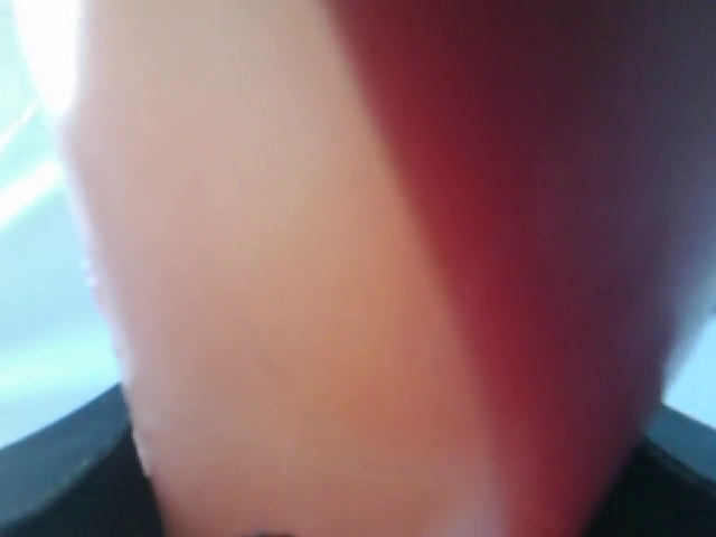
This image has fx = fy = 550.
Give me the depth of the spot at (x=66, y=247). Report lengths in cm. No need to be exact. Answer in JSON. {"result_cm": 46}
